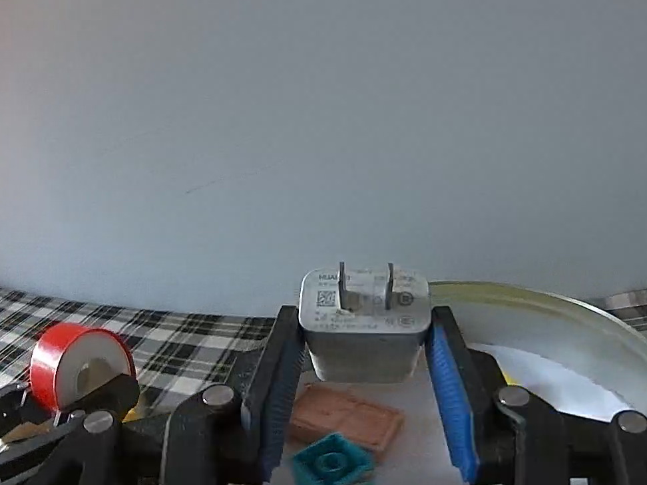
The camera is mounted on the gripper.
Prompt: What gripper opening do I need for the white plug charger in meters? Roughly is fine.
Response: 0.04 m

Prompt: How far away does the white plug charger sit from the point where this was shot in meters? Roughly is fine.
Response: 0.11 m

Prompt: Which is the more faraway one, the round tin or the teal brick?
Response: the round tin

